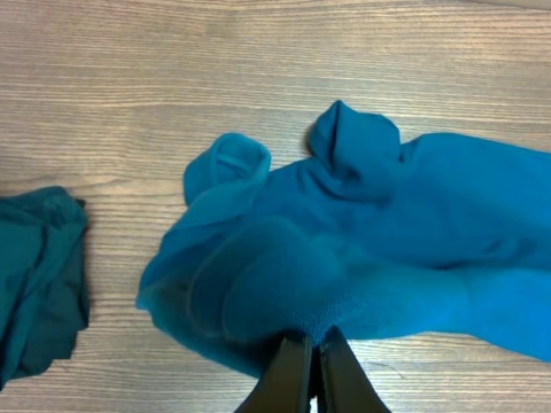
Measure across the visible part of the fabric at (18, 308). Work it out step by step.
Physical size ≈ 17.2 cm
Edge pixels: (18, 195), (18, 378)
Size in pixels = 378 − 195 = 183 px
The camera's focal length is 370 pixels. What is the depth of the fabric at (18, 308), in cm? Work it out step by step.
Distance from the camera = focal length × physical size ÷ size in pixels = 370 × 17.2 ÷ 183 = 34.8 cm
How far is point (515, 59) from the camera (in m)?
0.481
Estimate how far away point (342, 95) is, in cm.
44.5
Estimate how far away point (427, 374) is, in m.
0.418
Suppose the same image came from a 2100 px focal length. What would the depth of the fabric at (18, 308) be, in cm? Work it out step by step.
Distance from the camera = focal length × physical size ÷ size in pixels = 2100 × 17.2 ÷ 183 = 197.4 cm
